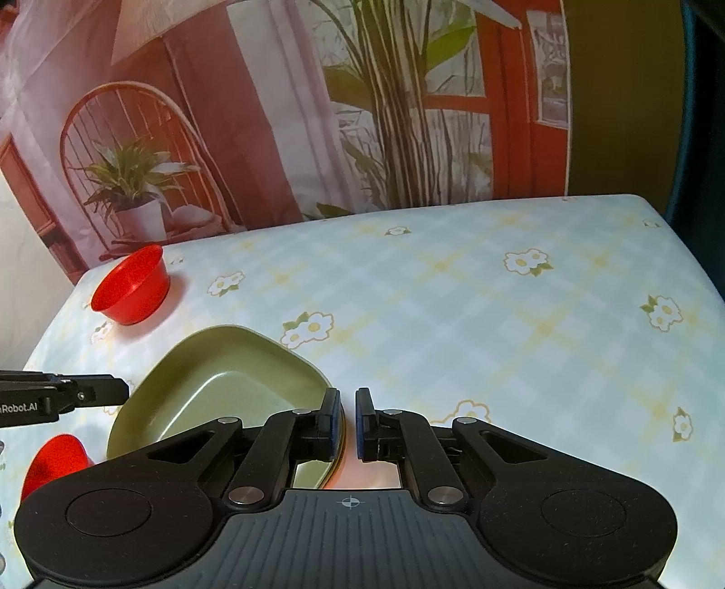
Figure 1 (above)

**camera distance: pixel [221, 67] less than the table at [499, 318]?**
No.

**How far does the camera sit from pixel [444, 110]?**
That's 13.5 in.

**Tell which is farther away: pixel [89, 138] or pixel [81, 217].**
Pixel [81, 217], it's more distant.

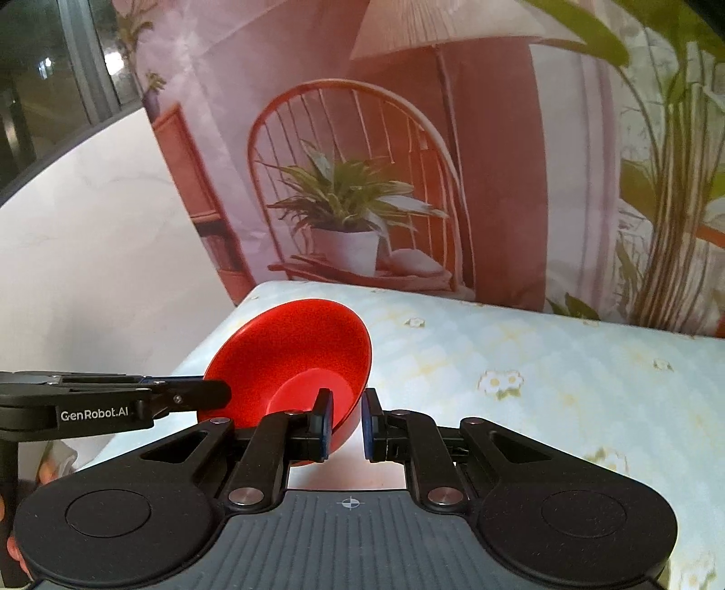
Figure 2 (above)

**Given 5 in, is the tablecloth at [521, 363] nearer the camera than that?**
No.

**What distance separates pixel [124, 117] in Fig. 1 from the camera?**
I'd estimate 16.0 in.

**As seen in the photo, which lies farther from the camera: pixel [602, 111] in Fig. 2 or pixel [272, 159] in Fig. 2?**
Pixel [272, 159] in Fig. 2 is the farther one.

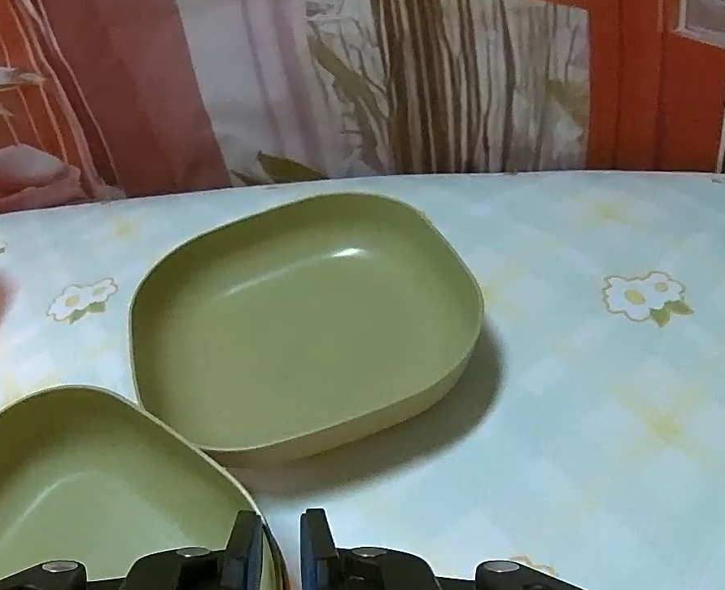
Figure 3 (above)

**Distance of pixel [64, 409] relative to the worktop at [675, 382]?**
9.7 in

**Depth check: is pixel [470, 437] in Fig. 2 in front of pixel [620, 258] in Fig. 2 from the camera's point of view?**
Yes.

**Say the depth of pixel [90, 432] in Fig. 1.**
10.2 in.

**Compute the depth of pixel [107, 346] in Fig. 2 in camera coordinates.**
Maybe 39.4 in.

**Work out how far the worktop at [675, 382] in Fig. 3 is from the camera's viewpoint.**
Roughly 9.5 in.

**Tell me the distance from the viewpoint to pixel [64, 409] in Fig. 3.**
7.7 in.

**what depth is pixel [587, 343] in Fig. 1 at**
That's 8.2 in.

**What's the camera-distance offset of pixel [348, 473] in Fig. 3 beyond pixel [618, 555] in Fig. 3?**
Something like 1.6 in.

